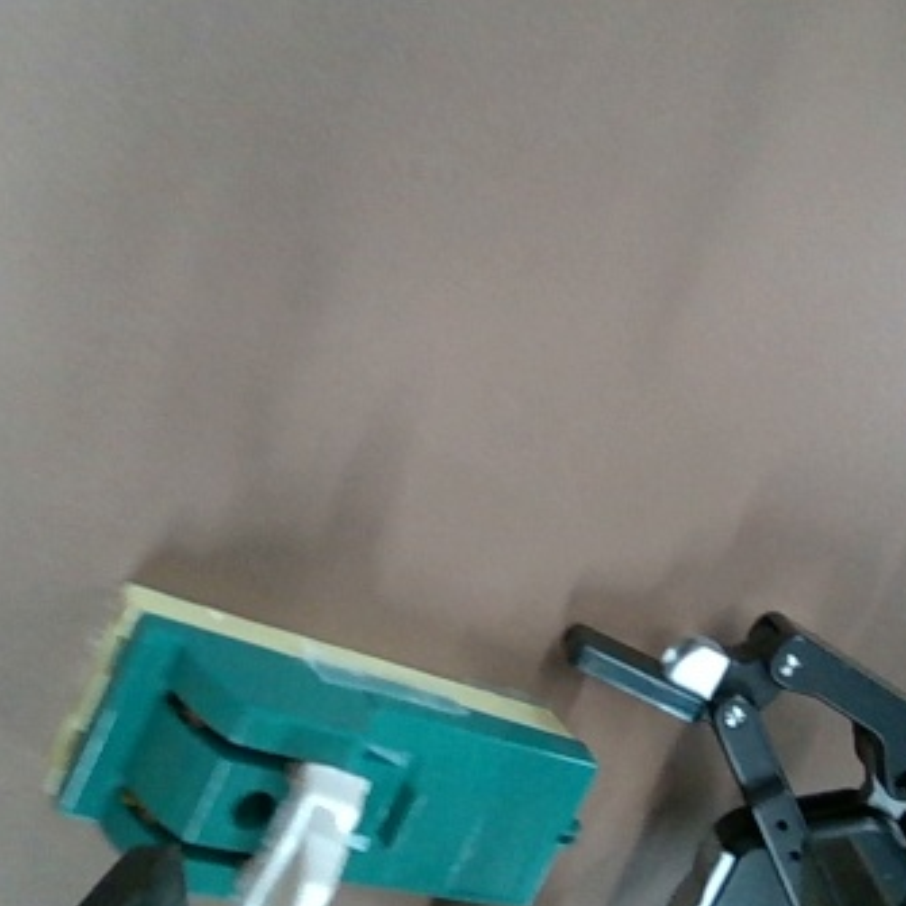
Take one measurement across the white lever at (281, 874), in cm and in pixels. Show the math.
True span ≈ 1.7 cm
Opposite edges: (252, 861), (331, 896)
Span in pixels = √((331 - 252)² + (896 - 861)²) = 86 px
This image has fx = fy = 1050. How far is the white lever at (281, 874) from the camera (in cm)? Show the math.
Depth = focal length · true span / span in pixels = 1050 · 1.7 / 86 = 20.8 cm
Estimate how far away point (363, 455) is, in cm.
24.6
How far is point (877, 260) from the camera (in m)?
0.300
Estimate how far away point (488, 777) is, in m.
0.252
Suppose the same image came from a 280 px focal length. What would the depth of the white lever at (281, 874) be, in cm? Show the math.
Depth = focal length · true span / span in pixels = 280 · 1.7 / 86 = 5.5 cm
